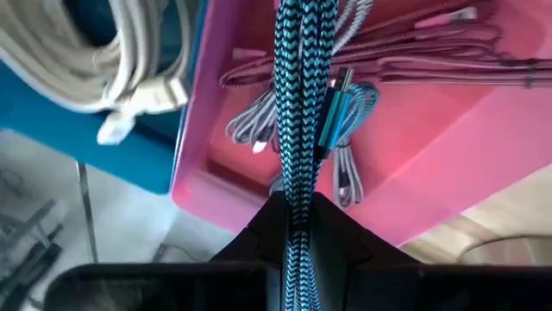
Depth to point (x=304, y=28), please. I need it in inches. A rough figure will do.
3 inches
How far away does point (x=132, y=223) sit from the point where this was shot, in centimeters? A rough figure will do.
250 centimeters
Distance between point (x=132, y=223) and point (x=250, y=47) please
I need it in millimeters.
2735 millimeters
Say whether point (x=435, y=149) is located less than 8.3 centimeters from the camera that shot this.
No
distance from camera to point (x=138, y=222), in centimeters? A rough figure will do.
246 centimeters
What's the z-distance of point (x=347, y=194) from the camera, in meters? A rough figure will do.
0.25 meters
